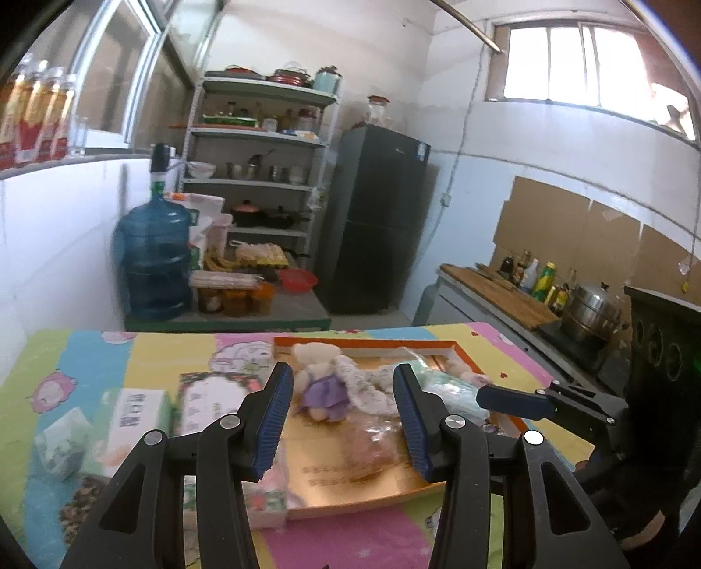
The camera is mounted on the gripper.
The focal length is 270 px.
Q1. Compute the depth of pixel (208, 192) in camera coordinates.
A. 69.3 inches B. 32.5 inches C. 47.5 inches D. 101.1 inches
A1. A

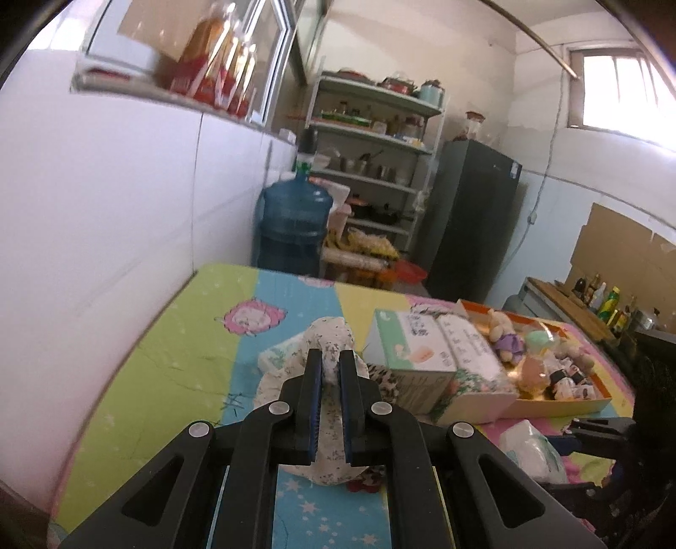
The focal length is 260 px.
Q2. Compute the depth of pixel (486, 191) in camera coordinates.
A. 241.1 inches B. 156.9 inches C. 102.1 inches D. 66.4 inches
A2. D

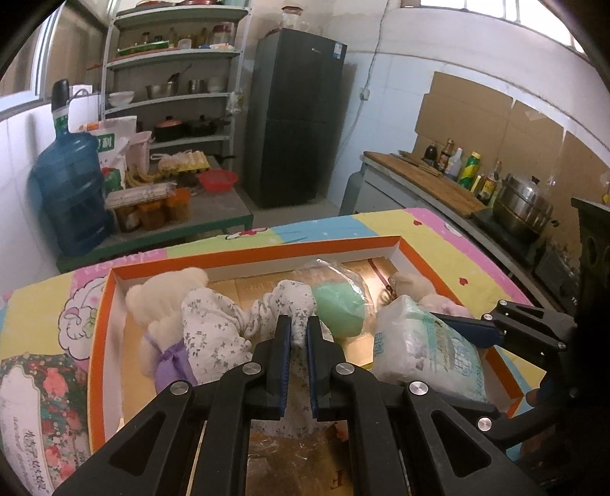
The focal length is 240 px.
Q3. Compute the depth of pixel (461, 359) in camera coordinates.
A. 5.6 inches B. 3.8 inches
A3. B

